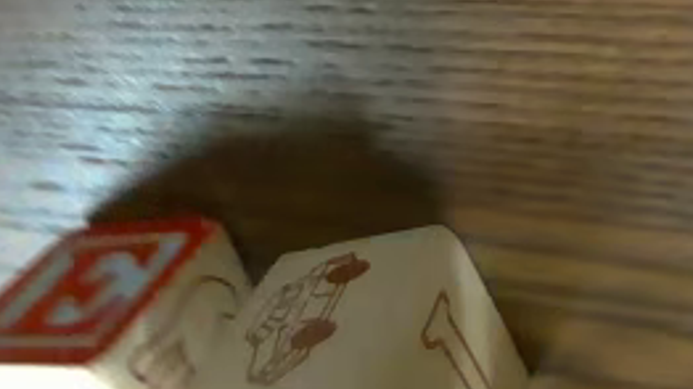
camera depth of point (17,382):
11.8 centimetres
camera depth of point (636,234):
10.4 centimetres
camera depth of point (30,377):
11.6 centimetres
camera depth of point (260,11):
10.8 centimetres
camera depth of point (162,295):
11.9 centimetres
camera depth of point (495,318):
11.9 centimetres
